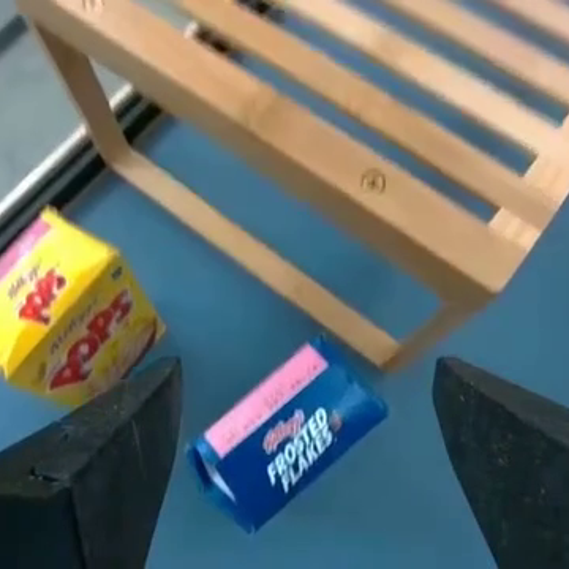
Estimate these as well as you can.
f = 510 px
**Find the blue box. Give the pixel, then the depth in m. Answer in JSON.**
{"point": [283, 435], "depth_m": 0.190}

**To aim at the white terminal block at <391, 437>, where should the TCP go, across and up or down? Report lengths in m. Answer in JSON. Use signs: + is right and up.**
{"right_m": null, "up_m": null}

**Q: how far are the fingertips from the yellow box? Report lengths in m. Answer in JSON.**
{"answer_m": 0.142}

